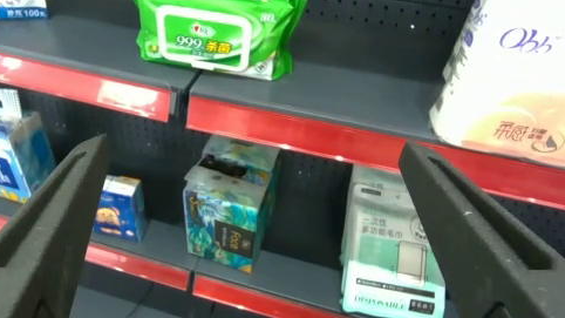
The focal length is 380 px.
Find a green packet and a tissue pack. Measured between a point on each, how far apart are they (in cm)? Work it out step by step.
Green packet: at (219, 22), depth ≈ 43.7 cm
Tissue pack: at (120, 214), depth ≈ 69.1 cm
Offset across the image ≈ 30.9 cm
Depth offset = 69.1 - 43.7 = 25.4 cm
Straight-line distance = √(offset across the image² + depth offset²) = √(30.9² + 25.4²) = 40.0 cm
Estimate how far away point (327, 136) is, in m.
0.437
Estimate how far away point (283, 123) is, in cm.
44.3
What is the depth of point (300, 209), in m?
0.831
